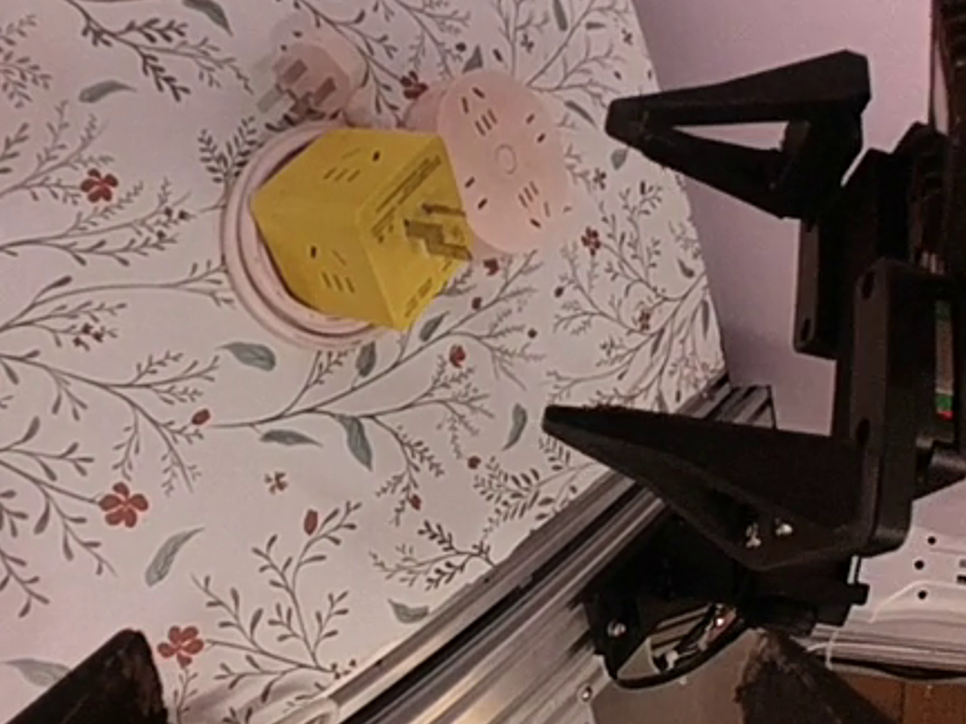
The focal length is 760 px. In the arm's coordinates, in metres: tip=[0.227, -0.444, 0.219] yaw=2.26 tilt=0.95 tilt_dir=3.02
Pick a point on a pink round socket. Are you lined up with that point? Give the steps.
Pink round socket: pixel (497, 130)
Where the gripper would land if it went straight down: (35, 503)
Gap right in the picture ≈ 0.208 m
Gap up in the picture ≈ 0.181 m
Picture right, in the arm's axes = (cos(yaw), sin(yaw)) = (cos(2.26), sin(2.26)) = (-0.636, 0.772)
Picture up, in the arm's axes = (-sin(yaw), cos(yaw)) = (-0.772, -0.636)
Move = gap right × picture right + gap up × picture up = 0.208 × (-0.636, 0.772) + 0.181 × (-0.772, -0.636) = (-0.272, 0.045) m
Goal = tip + move = (0.227, -0.444) + (-0.272, 0.045) = (-0.045, -0.399) m
Length of the move = √((-0.272)² + 0.045²) = 0.276 m
Lined up (within 0.02 m)? 0.276 ≥ 0.02, so no
